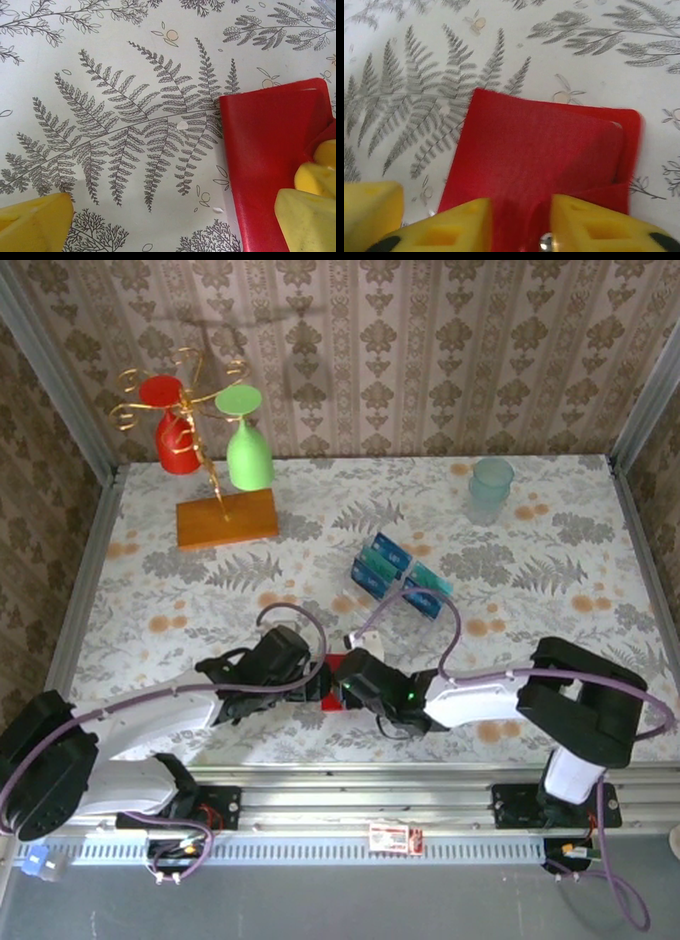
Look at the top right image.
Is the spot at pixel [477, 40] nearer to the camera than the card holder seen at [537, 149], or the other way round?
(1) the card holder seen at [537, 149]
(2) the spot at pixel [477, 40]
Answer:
(1)
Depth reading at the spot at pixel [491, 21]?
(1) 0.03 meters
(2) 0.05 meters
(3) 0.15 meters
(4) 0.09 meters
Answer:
(3)
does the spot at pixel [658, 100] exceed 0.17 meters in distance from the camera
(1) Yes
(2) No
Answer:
(2)
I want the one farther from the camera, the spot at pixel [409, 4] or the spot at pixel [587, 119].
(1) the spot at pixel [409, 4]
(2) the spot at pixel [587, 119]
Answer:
(1)
